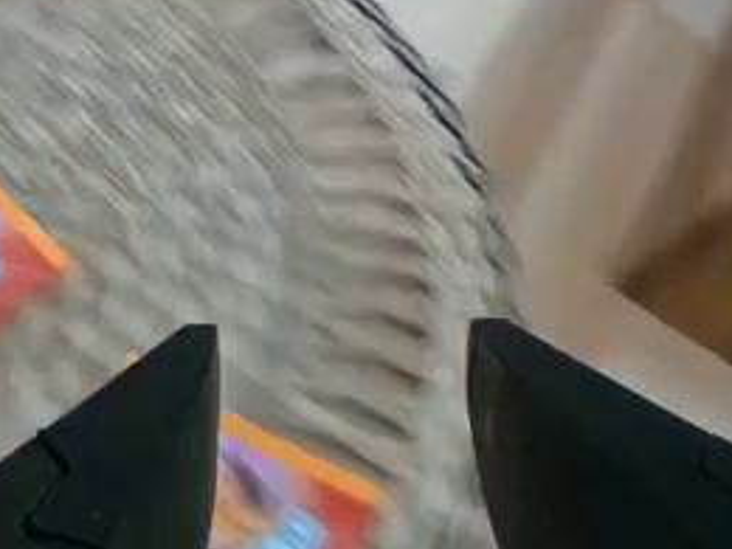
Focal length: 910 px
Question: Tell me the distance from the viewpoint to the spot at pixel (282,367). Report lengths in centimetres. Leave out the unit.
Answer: 26.3

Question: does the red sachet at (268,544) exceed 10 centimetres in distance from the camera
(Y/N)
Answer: Y.

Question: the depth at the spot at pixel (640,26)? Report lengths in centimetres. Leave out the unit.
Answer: 39.8

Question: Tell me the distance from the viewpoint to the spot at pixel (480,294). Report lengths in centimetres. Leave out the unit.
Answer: 29.6

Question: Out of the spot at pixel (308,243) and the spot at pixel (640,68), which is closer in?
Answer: spot at pixel (308,243)

